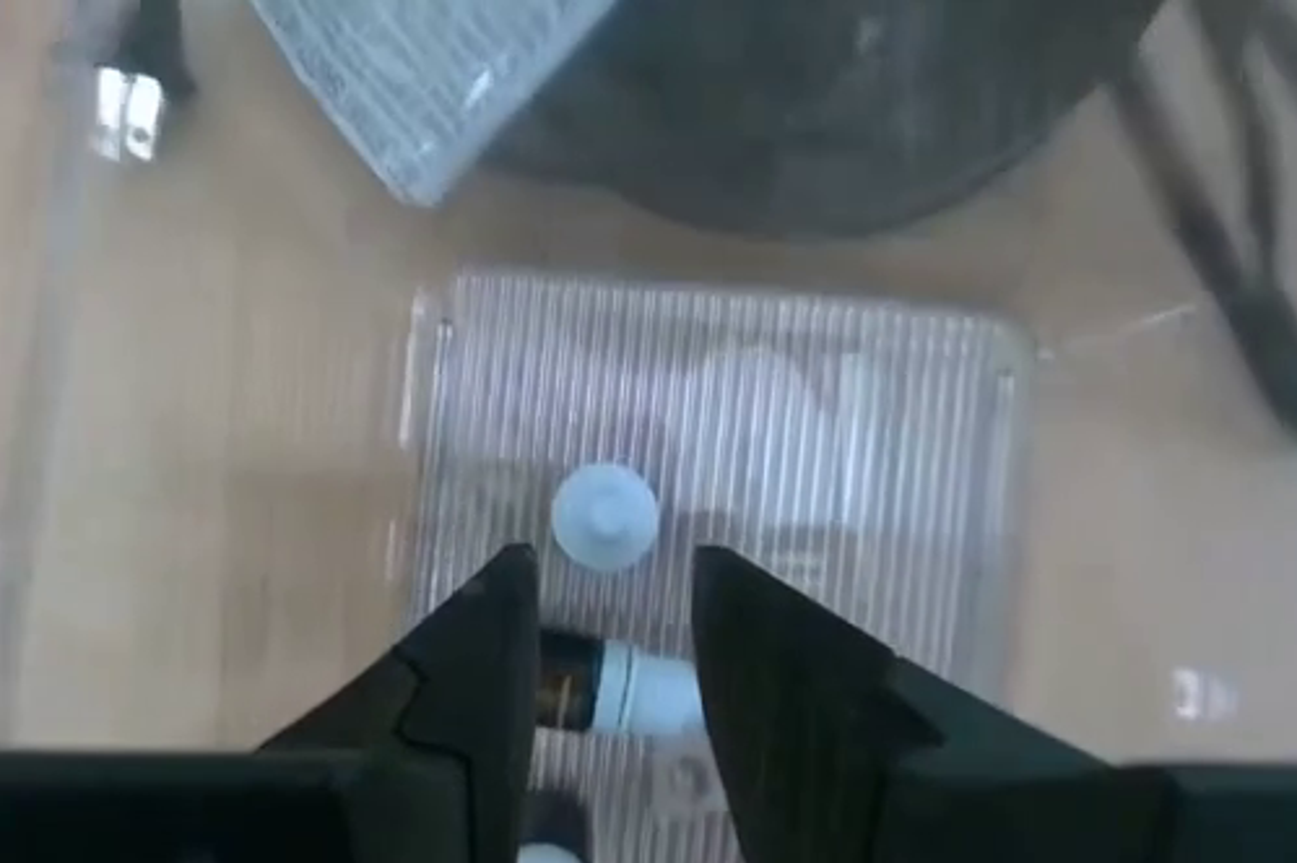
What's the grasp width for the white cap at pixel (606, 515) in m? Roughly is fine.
Approximately 0.02 m.

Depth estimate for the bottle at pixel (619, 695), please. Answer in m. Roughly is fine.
It's roughly 0.15 m from the lens.

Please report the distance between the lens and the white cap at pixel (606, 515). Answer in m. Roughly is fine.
The camera is 0.16 m from the white cap at pixel (606, 515).

